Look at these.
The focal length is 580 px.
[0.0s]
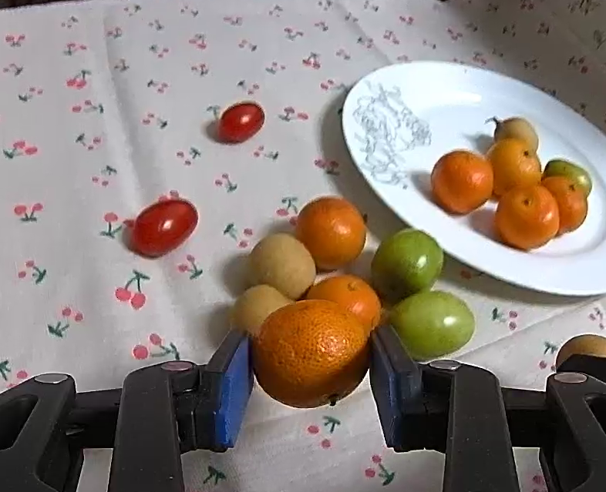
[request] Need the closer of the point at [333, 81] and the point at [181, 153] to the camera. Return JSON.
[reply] {"answer": "point at [181, 153]"}
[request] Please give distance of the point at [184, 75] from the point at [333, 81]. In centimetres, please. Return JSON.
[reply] {"answer_cm": 9.7}
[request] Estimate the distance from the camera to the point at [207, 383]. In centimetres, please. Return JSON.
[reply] {"answer_cm": 11.2}
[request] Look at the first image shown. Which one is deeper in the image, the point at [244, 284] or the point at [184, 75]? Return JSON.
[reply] {"answer": "point at [184, 75]"}
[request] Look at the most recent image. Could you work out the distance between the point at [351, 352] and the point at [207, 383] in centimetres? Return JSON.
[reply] {"answer_cm": 4.3}
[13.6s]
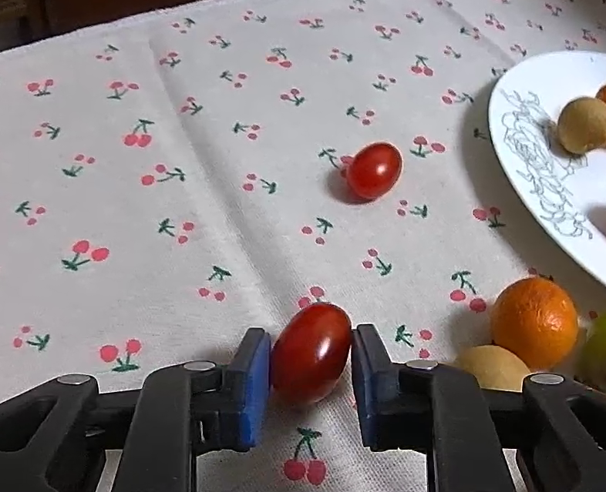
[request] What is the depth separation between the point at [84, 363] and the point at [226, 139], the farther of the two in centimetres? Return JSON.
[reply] {"answer_cm": 7.0}
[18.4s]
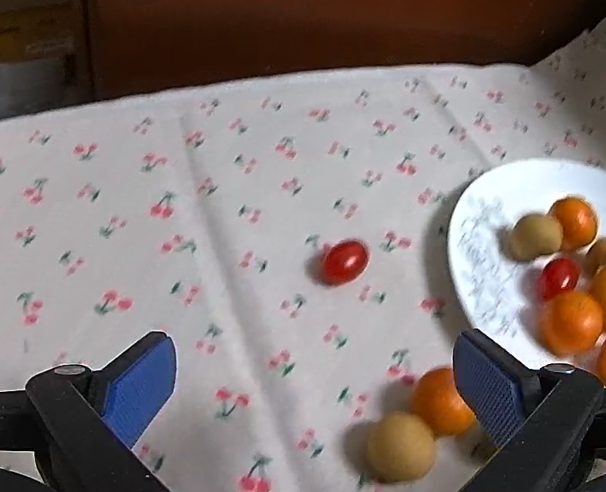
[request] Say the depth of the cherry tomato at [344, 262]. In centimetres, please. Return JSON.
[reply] {"answer_cm": 28.6}
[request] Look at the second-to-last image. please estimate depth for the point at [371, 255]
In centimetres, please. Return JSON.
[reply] {"answer_cm": 21.4}
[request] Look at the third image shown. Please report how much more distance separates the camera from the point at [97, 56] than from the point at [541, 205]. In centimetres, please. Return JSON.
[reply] {"answer_cm": 5.5}
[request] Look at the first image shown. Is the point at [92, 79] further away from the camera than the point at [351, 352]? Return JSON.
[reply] {"answer": true}
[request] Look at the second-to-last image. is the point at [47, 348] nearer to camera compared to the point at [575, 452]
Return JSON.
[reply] {"answer": false}
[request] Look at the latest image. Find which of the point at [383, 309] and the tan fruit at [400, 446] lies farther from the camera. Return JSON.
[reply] {"answer": "point at [383, 309]"}
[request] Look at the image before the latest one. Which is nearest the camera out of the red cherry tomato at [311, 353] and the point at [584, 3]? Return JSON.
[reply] {"answer": "red cherry tomato at [311, 353]"}
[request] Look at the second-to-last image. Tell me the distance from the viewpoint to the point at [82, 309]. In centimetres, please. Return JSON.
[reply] {"answer_cm": 18.9}
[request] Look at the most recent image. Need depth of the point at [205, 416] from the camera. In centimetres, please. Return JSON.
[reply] {"answer_cm": 23.7}
